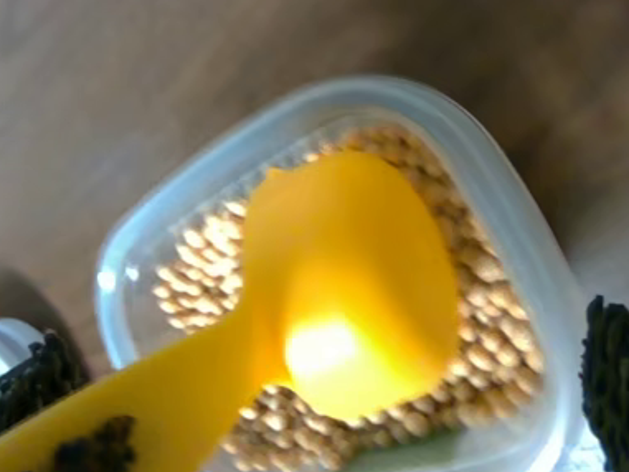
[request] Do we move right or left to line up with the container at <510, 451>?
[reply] In the photo, the container at <510, 451> is found to the right of the gripper.
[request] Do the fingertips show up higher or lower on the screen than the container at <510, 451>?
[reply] The fingertips are higher in the frame.
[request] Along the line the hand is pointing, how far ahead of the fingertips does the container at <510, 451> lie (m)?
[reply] Depth-wise, along the approach, the container at <510, 451> lies in front of the fingers by 0.020 m.
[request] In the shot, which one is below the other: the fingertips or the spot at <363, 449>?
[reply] The spot at <363, 449> appears below the fingertips in the shot.
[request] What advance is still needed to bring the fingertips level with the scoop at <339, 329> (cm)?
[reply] Measured along the approach axis, the fingertips are short of the scoop at <339, 329> by 2.1 cm.
